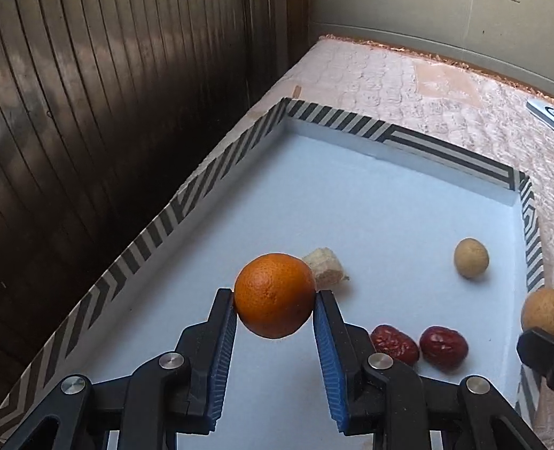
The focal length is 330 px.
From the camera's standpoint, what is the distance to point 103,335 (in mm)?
160

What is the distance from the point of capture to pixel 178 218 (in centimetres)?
19.7

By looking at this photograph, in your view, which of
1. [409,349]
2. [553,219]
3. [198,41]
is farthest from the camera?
[198,41]

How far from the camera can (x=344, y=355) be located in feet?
0.269

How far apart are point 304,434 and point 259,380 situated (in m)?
0.036

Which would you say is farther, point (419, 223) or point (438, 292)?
point (419, 223)

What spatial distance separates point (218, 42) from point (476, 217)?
433 mm

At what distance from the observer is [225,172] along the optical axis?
0.228m

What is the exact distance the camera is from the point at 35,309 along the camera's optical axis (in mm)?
241

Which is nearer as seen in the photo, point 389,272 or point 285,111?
point 389,272

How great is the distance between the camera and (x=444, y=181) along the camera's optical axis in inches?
9.85

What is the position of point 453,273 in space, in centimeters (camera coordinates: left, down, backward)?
(-11.4, 3.2, -19.1)

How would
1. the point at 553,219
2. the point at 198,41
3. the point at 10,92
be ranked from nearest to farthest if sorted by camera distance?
1. the point at 10,92
2. the point at 553,219
3. the point at 198,41

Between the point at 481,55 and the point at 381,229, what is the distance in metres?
0.671

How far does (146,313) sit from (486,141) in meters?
0.363

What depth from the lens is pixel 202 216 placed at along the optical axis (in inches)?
8.61

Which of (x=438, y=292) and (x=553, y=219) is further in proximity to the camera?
(x=553, y=219)

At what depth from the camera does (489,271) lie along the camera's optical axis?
0.621 ft

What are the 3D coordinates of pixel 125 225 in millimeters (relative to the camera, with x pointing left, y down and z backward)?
(178, 1, -359)

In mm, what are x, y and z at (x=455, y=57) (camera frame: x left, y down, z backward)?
(-418, -388, -611)

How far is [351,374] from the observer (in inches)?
2.94

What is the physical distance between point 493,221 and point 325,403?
0.619ft

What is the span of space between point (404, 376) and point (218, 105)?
50.9cm
